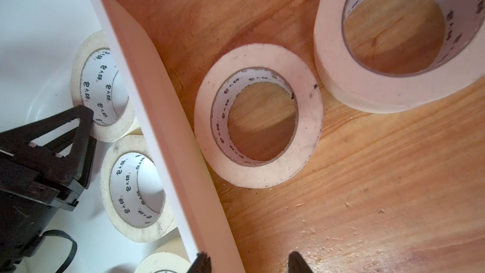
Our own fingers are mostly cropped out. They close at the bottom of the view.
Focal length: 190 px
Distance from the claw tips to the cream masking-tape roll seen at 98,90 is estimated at 0.274 m.
